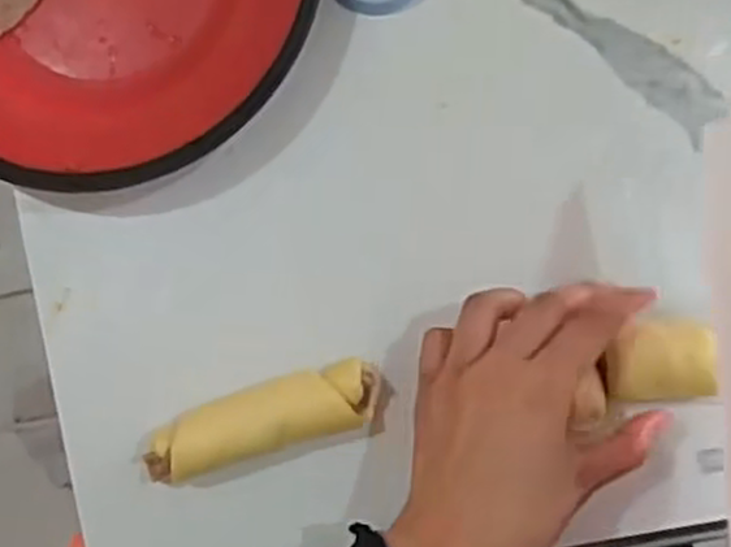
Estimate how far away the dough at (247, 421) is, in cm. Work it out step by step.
Edge pixels: (141, 457), (381, 384)
Real size ≈ 11.4 cm
Size in the image = √((381 - 141)² + (457 - 384)²) = 251 px
Focal length ≈ 960 px
Depth = focal length · real size / size in the image = 960 · 11.4 / 251 = 43.6 cm
